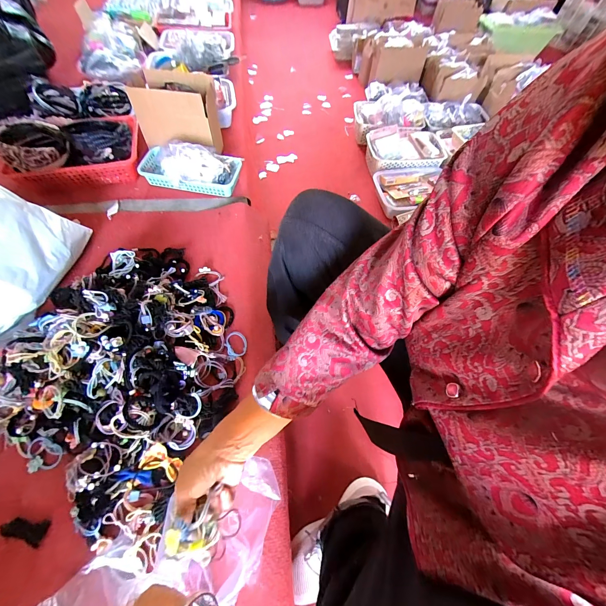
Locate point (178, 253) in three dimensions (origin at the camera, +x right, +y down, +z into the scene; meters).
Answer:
(-0.302, -0.121, 0.673)

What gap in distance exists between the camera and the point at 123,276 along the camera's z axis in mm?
545

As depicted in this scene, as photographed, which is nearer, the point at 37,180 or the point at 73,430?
the point at 73,430

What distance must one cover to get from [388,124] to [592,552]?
140.0cm

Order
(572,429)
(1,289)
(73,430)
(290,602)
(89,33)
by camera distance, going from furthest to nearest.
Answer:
(89,33) > (1,289) > (73,430) > (290,602) > (572,429)

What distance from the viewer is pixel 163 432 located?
0.470m

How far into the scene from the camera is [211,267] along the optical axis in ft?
2.170

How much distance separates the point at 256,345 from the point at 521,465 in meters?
0.460

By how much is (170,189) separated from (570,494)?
94.3 centimetres

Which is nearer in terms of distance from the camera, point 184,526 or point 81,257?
point 184,526

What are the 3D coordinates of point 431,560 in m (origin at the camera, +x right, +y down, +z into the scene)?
(0.108, 0.216, 0.232)

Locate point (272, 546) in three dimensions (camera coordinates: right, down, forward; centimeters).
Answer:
(-4.6, 37.0, 42.1)

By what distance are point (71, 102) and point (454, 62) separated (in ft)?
5.919

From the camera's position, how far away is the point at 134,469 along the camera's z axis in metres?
0.443

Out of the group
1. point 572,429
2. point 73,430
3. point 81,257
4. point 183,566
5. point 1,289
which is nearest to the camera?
point 572,429

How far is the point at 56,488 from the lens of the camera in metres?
0.443

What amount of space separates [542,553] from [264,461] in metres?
0.302

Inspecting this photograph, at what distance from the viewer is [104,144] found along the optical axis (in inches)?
29.20

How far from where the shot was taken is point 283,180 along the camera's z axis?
1161 millimetres

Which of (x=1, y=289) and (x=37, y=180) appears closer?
(x=1, y=289)

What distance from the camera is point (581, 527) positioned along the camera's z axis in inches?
6.01

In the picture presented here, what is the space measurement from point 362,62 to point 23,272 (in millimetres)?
2072

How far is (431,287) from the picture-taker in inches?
8.67
